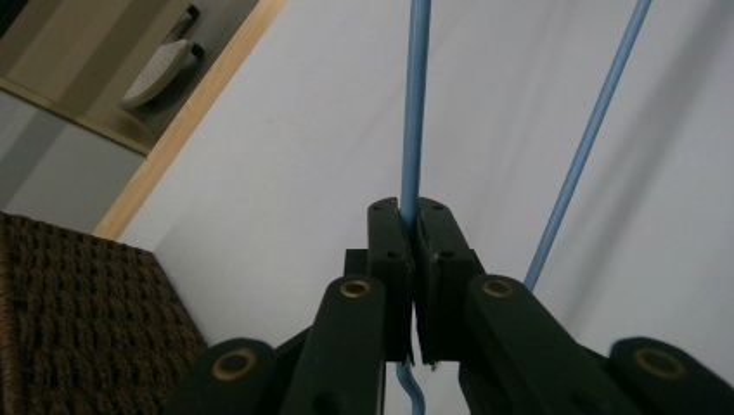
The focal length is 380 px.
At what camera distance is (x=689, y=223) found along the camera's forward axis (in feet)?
0.559

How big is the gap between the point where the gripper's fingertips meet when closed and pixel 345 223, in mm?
152

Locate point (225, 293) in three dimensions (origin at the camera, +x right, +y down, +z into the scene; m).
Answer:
(-0.112, 0.067, 0.295)

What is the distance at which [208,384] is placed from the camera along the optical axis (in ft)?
0.170

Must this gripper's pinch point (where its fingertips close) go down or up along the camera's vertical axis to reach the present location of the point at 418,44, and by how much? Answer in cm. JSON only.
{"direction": "up", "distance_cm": 4.5}

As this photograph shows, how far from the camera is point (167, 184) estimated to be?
391mm

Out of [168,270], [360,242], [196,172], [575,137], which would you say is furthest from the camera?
[196,172]

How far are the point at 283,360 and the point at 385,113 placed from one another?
0.238 m

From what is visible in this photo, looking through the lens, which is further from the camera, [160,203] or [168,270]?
[160,203]

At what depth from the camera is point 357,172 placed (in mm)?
274

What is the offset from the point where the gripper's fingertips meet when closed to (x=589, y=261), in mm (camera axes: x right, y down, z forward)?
(100, 19, 71)

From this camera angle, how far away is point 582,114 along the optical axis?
210mm

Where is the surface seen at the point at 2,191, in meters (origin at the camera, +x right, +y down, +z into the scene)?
(-1.064, -0.049, 1.088)

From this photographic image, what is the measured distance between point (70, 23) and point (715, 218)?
1436 millimetres

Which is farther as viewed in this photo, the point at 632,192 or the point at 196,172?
the point at 196,172

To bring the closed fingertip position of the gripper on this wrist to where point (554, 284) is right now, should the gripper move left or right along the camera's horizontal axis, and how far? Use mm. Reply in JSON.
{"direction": "right", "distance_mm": 85}

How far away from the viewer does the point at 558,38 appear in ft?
0.766

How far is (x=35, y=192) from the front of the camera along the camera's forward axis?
1.143m

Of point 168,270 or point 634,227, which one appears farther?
point 168,270

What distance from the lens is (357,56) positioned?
0.317 m

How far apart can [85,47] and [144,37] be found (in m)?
0.166

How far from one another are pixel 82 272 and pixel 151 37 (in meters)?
1.218

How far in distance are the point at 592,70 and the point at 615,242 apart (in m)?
0.103

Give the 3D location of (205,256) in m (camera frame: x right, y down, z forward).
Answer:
(-0.140, 0.042, 0.322)

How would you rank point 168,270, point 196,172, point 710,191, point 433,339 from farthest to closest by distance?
point 196,172
point 168,270
point 710,191
point 433,339

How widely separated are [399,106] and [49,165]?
4.327ft

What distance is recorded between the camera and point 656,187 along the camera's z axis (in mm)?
181
